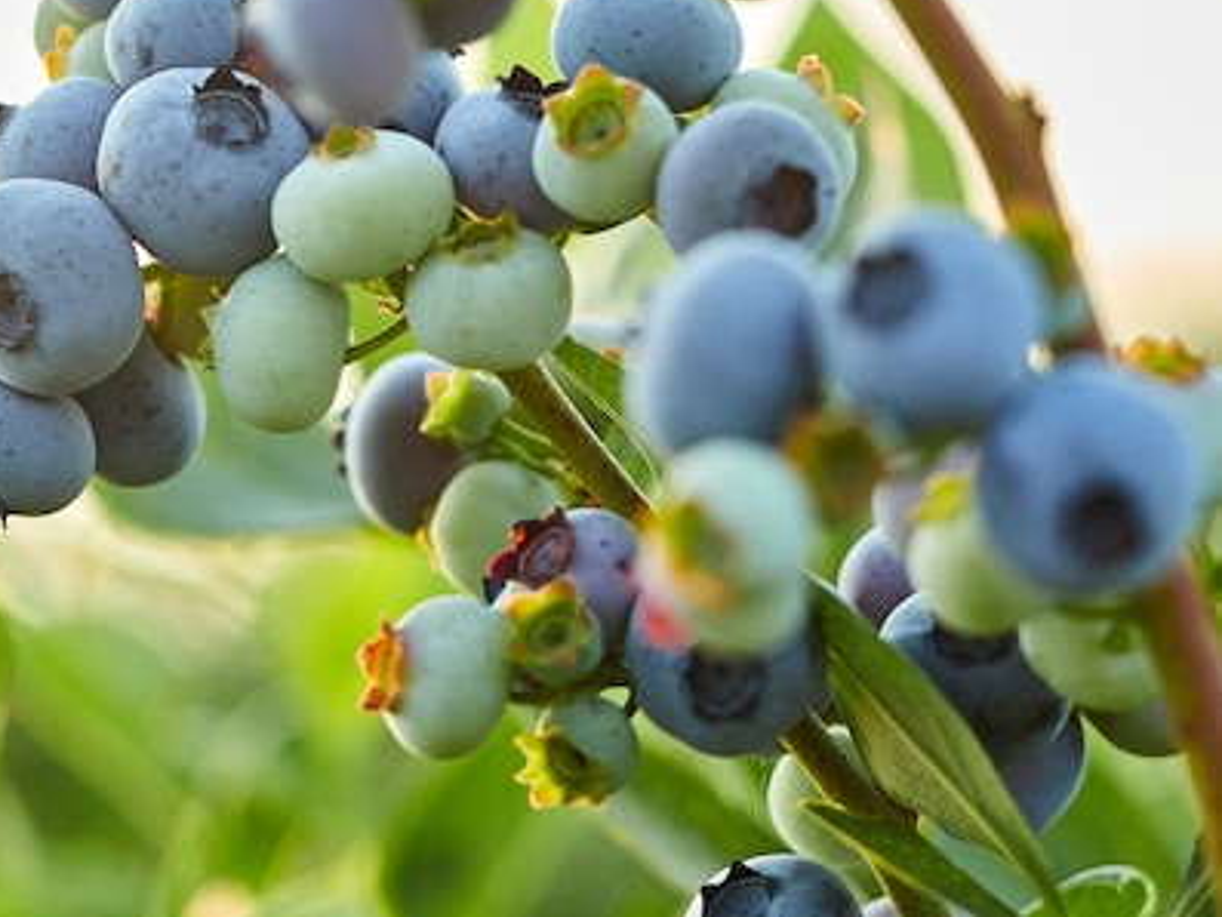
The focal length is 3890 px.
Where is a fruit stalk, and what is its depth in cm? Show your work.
Position in the image: (574, 438)
Opposite edges: (515, 370), (641, 518)
Span in pixels = sqrt((641 - 515)**2 + (518 - 370)**2) = 194 px
True span ~ 1.4 cm
Distance = focal length * true span / span in pixels = 3890 * 1.4 / 194 = 28.1 cm
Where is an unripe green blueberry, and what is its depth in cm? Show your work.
Position in the image: (361, 204)
Opposite edges: (278, 235), (450, 170)
Span in pixels = sqrt((450 - 278)**2 + (235 - 170)**2) = 184 px
True span ~ 1.2 cm
Distance = focal length * true span / span in pixels = 3890 * 1.2 / 184 = 25.4 cm
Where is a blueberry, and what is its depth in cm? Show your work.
Position in the image: (1088, 481)
Opposite edges: (1069, 361), (1106, 595)
Span in pixels = sqrt((1106 - 1069)**2 + (595 - 361)**2) = 237 px
True span ~ 1.3 cm
Distance = focal length * true span / span in pixels = 3890 * 1.3 / 237 = 21.3 cm
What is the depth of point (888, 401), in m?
0.210
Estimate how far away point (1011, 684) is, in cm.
26.2
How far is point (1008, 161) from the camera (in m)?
0.217
